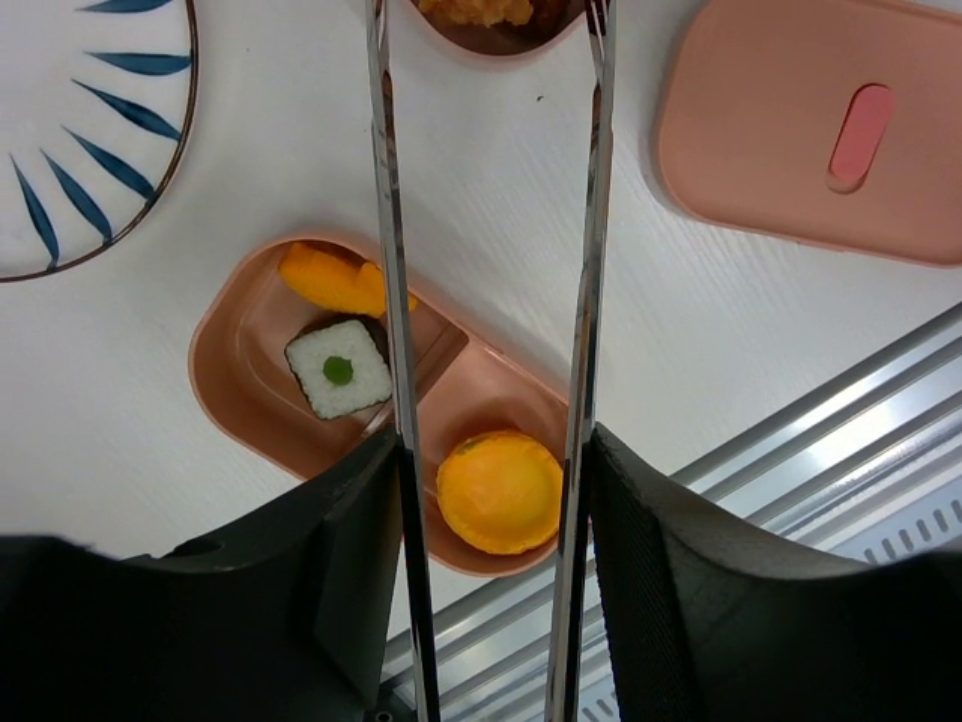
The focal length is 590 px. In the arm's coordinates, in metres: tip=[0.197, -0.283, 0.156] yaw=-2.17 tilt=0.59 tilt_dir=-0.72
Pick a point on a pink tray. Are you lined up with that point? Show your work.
Pink tray: at (472, 391)
Where the gripper would land: (476, 338)
Gap right in the image ≈ -0.002 m
Gap up in the image ≈ -0.035 m
Image right, in the arm's axes = (cos(yaw), sin(yaw)) = (cos(-2.17), sin(-2.17)) = (-0.564, -0.826)
Image up, in the arm's axes = (-sin(yaw), cos(yaw)) = (0.826, -0.564)
Move = gap right × image right + gap up × image up = -0.002 × (-0.564, -0.826) + (-0.035) × (0.826, -0.564) = (-0.028, 0.021) m
New position = tip + move = (0.197, -0.283) + (-0.028, 0.021) = (0.169, -0.262) m
Distance to move = √((-0.028)² + 0.021²) = 0.035 m
Lined up (within 0.02 m)? 0.035 ≥ 0.02, so no
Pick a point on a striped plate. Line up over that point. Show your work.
Striped plate: at (98, 75)
Where the gripper would land: (476, 338)
Gap right in the image ≈ -0.151 m
Gap up in the image ≈ 0.108 m
Image right, in the arm's axes = (cos(yaw), sin(yaw)) = (cos(-2.17), sin(-2.17)) = (-0.564, -0.826)
Image up, in the arm's axes = (-sin(yaw), cos(yaw)) = (0.826, -0.564)
Move = gap right × image right + gap up × image up = -0.151 × (-0.564, -0.826) + 0.108 × (0.826, -0.564) = (0.174, 0.064) m
New position = tip + move = (0.197, -0.283) + (0.174, 0.064) = (0.371, -0.219) m
Distance to move = √(0.174² + 0.064²) = 0.185 m
Lined up to begin with (within 0.02 m)? 0.185 ≥ 0.02, so no
